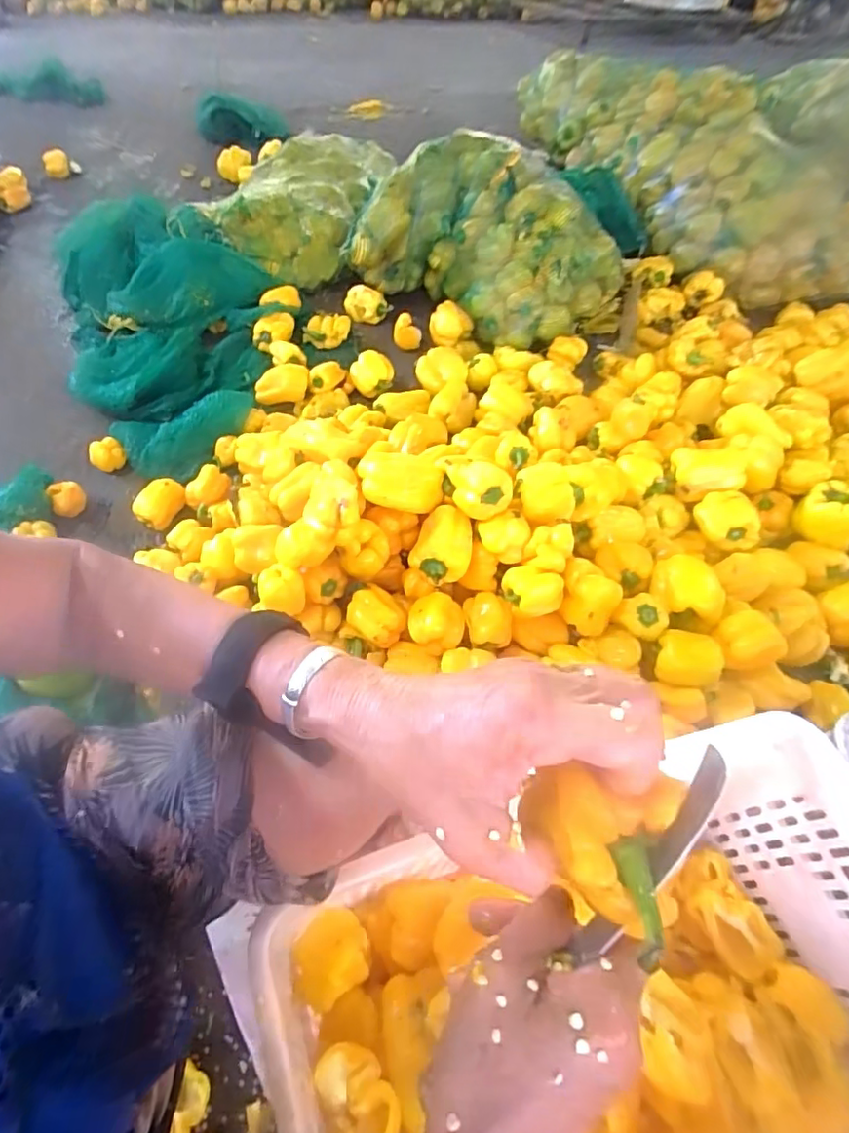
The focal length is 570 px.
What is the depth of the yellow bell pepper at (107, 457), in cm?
108.3
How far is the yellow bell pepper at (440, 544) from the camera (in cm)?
82.1
